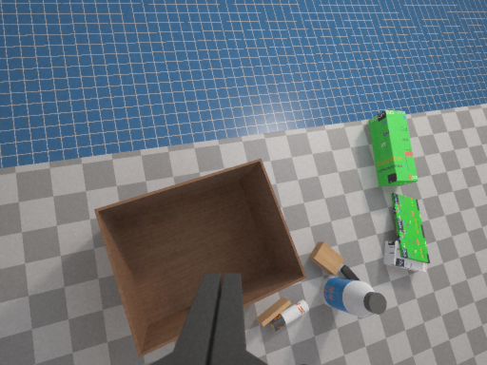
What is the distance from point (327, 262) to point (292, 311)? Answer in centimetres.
10.7
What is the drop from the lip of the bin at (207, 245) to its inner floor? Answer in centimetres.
13.0
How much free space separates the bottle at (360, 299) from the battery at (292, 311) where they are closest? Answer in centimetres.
3.7
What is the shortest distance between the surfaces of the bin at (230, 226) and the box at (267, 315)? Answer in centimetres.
4.8
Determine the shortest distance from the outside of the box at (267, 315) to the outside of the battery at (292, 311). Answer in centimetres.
0.6
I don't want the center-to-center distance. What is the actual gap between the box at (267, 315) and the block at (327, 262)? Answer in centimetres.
8.7
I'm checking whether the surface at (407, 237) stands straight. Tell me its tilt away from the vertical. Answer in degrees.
75
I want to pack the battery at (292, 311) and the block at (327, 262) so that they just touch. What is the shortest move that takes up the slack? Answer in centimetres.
6.9
